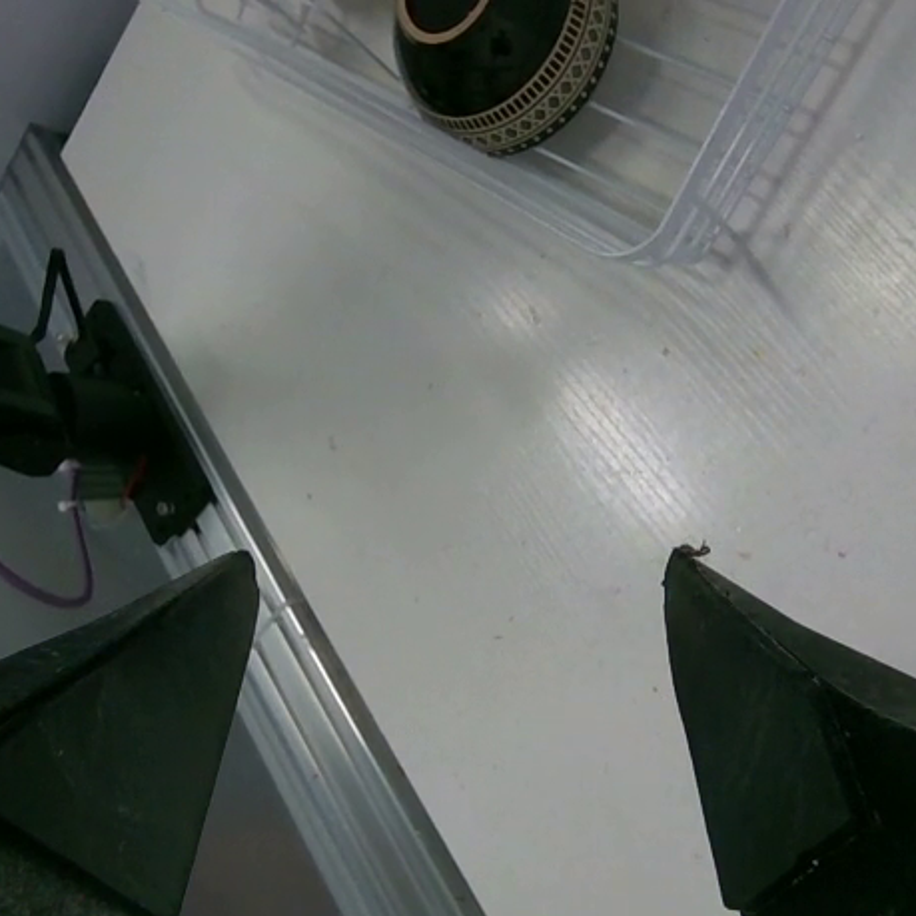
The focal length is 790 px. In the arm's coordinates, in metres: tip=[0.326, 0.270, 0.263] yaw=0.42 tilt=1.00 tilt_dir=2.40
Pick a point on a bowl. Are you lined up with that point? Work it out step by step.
Bowl: at (497, 70)
Going straight down, the gripper lands at: (771, 517)
Error right in the image ≈ -0.097 m
Error up in the image ≈ 0.198 m
Image right, in the arm's axes = (cos(yaw), sin(yaw)) = (cos(0.42), sin(0.42)) = (0.913, 0.408)
Image up, in the arm's axes = (-sin(yaw), cos(yaw)) = (-0.408, 0.913)
Move = error right · image right + error up · image up = -0.097 · (0.913, 0.408) + 0.198 · (-0.408, 0.913) = (-0.169, 0.141) m
New position = tip + move = (0.326, 0.270) + (-0.169, 0.141) = (0.157, 0.411) m
Length of the move = √((-0.169)² + 0.141²) = 0.220 m
Lined up (within 0.02 m)? 0.220 ≥ 0.02, so no
